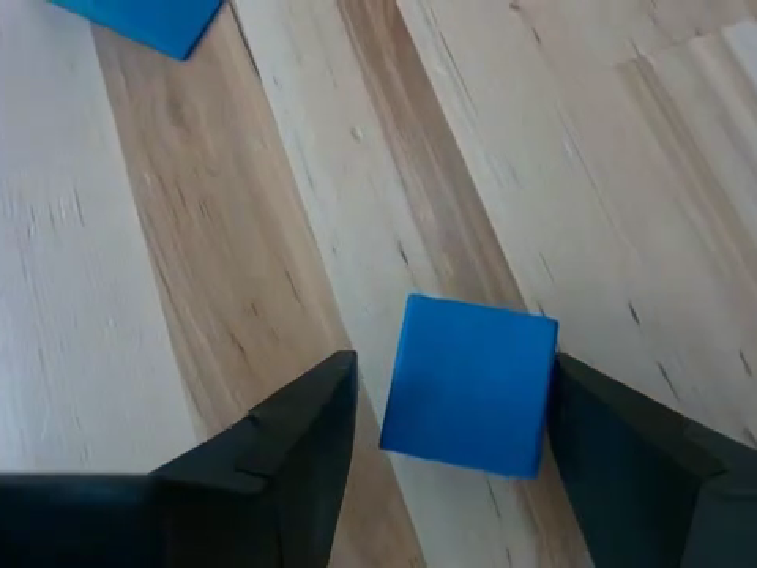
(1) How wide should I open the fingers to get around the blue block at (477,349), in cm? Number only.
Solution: 3
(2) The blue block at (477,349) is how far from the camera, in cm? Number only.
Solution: 10
